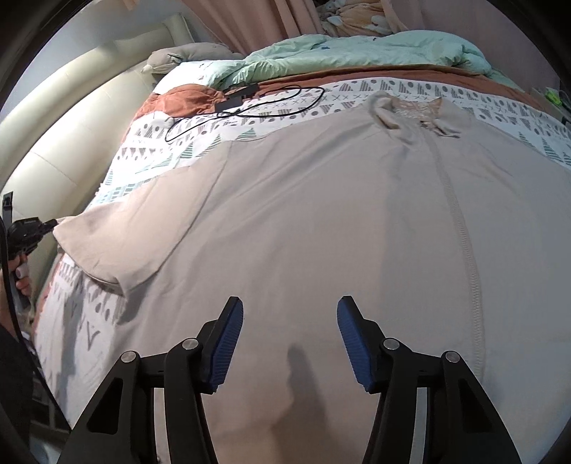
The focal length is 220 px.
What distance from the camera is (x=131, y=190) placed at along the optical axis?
1.485 ft

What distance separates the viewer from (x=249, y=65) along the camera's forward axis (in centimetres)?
65.4

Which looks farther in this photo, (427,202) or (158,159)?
(158,159)

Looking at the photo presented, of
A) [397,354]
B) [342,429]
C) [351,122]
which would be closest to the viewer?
[397,354]

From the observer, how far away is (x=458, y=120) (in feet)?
0.796

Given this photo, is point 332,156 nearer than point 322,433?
No

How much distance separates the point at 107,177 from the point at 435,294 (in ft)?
2.948

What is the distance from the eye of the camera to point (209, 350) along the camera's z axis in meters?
0.072

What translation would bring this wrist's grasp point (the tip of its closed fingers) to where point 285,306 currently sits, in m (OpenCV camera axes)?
(-0.004, 0.011, 0.044)

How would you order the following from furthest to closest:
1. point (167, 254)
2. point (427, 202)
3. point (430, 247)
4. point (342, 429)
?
point (167, 254), point (427, 202), point (430, 247), point (342, 429)

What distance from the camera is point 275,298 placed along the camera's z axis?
0.179 metres

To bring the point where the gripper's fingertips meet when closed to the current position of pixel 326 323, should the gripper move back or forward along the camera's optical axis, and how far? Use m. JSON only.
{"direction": "forward", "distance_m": 0.027}

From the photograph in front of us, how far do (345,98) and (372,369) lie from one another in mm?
491

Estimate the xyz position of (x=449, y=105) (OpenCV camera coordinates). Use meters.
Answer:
(0.292, -0.256, 0.255)

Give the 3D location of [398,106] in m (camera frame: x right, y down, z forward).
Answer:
(0.200, -0.255, 0.305)

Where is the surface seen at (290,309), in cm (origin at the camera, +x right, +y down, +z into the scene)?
(0.1, 5.0, 17.0)

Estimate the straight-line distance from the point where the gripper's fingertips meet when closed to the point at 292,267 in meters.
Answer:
0.065

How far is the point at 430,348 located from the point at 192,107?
868 mm

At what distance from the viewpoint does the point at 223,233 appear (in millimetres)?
241

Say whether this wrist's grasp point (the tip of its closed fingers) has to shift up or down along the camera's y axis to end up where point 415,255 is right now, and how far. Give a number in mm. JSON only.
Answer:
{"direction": "up", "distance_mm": 29}

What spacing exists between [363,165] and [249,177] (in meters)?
0.150

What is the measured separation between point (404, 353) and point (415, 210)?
16.1 cm

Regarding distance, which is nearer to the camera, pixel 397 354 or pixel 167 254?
pixel 397 354

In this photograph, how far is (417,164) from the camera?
8.70 inches

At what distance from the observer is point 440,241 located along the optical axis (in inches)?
6.39

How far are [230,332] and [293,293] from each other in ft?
0.302

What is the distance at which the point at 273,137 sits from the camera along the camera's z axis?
339 millimetres
